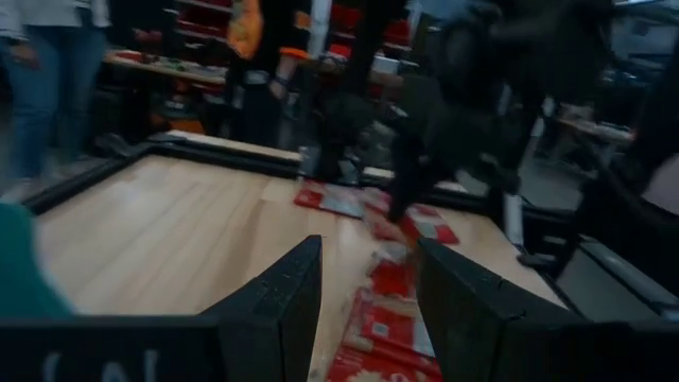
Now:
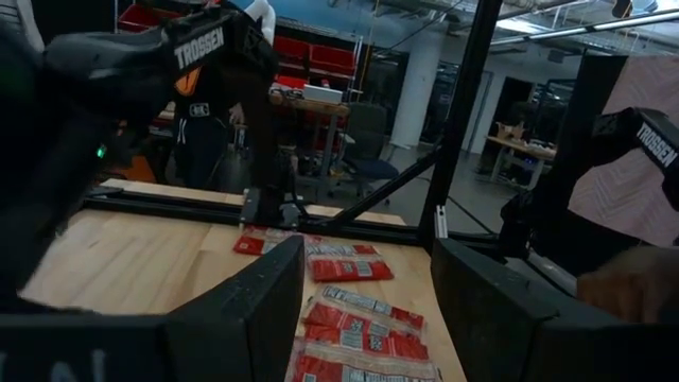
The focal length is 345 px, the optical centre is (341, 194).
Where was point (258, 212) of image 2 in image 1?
[317, 167]
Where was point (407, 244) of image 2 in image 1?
[472, 211]
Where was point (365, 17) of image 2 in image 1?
out of view
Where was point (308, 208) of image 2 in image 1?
[365, 169]
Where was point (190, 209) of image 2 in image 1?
[250, 161]
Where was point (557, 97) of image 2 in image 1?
[634, 76]
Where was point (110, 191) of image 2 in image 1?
[175, 139]
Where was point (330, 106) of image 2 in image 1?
[384, 76]
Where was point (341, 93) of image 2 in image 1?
[396, 63]
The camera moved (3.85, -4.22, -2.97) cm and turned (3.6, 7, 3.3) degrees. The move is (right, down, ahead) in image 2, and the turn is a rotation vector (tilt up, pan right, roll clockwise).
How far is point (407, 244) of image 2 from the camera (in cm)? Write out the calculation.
Match in image 1: (472, 211)
Lens distortion: small
Without the rotation = (472, 211) rotated by (-3.6, -7, -3.3) degrees = (427, 226)
Disparity in x = 427 - 407 = 20 px
Pixels from centre = 427 - 341 = 86 px
Depth = (focal length × move right - pixels from centre × move ahead) / disparity = (345 × 3.85 - 86 × (-2.97)) / 20 = (1328.25 - (-255.42)) / 20 = 1583.67 / 20 = 79.2 cm
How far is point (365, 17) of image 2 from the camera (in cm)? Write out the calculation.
Match in image 1: out of view, so can't triangulate
Estimated depth ≈ 491.4 cm
